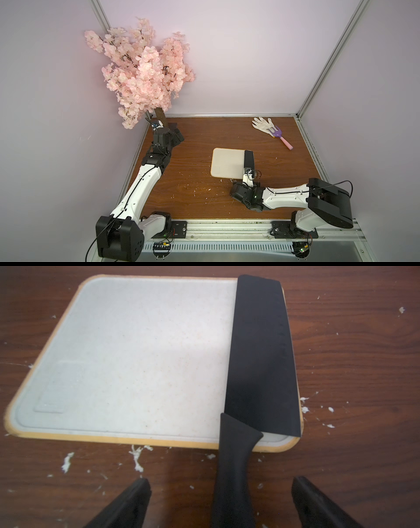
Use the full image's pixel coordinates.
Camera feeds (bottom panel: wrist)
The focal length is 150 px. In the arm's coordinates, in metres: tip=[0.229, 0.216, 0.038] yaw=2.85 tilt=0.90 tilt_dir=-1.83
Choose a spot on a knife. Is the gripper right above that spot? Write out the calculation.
Knife: at (261, 356)
Where the gripper would land: (216, 479)
Offset right in the picture: about 0.046 m
Offset up in the picture: about 0.107 m
Picture right, in the arm's axes = (cos(yaw), sin(yaw)) = (cos(2.85), sin(2.85)) = (-0.958, 0.287)
Picture up, in the arm's axes = (-sin(yaw), cos(yaw)) = (-0.287, -0.958)
Move = offset right * picture right + offset up * picture up = 0.046 * (-0.958, 0.287) + 0.107 * (-0.287, -0.958) = (-0.075, -0.089) m
Goal = tip + move = (0.229, 0.216) + (-0.075, -0.089) = (0.154, 0.127) m
Distance to move = sqrt((-0.075)^2 + (-0.089)^2) = 0.116 m
Lined up (within 0.02 m)? 0.116 >= 0.02, so no
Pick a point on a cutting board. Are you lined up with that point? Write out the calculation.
Cutting board: at (136, 356)
Where the gripper would land: (216, 479)
Offset right in the picture: about -0.086 m
Offset up in the picture: about 0.108 m
Picture right, in the arm's axes = (cos(yaw), sin(yaw)) = (cos(2.85), sin(2.85)) = (-0.958, 0.287)
Picture up, in the arm's axes = (-sin(yaw), cos(yaw)) = (-0.287, -0.958)
Move = offset right * picture right + offset up * picture up = -0.086 * (-0.958, 0.287) + 0.108 * (-0.287, -0.958) = (0.051, -0.128) m
Goal = tip + move = (0.229, 0.216) + (0.051, -0.128) = (0.280, 0.088) m
Distance to move = sqrt(0.051^2 + (-0.128)^2) = 0.138 m
Lined up (within 0.02 m)? 0.138 >= 0.02, so no
